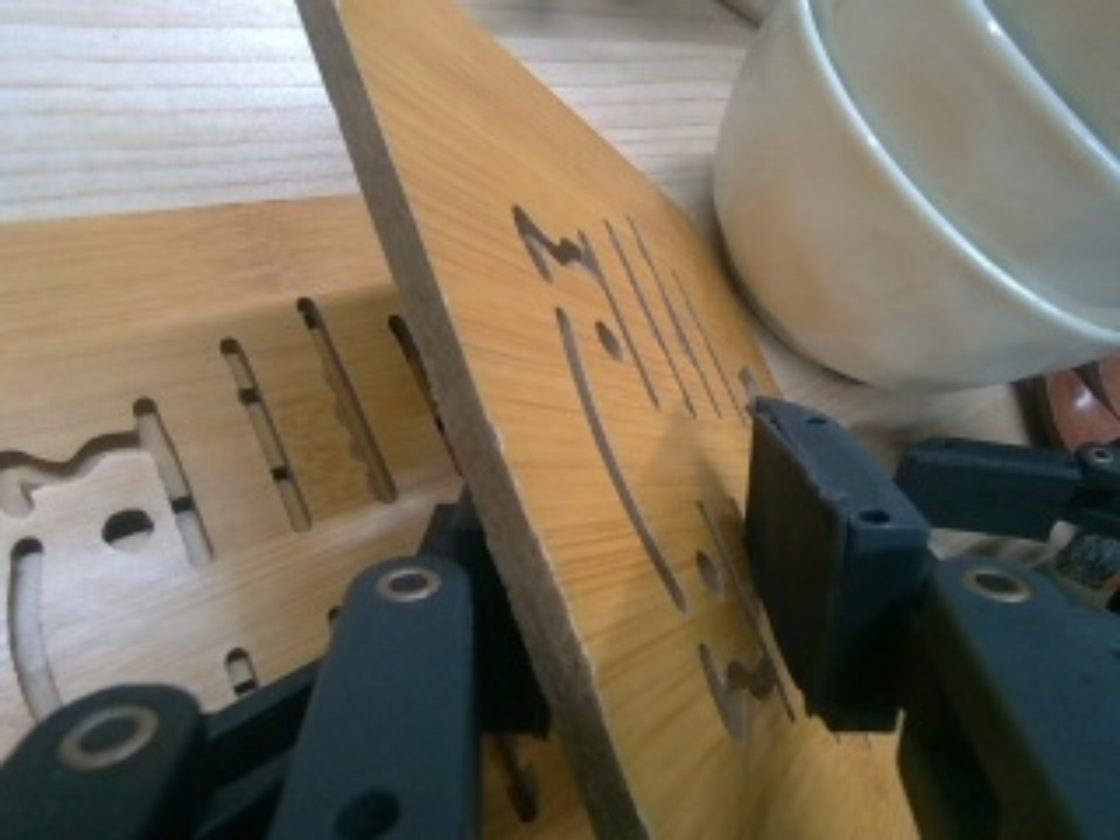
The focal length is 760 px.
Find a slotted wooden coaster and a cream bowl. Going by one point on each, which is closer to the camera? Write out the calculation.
Slotted wooden coaster: pixel (631, 407), depth ≈ 10.0 cm
Cream bowl: pixel (1013, 169), depth ≈ 13.2 cm
Compare the depths: 10.0 < 13.2
Answer: slotted wooden coaster
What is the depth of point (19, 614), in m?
0.10
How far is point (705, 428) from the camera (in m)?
0.14
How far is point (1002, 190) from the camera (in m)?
0.14
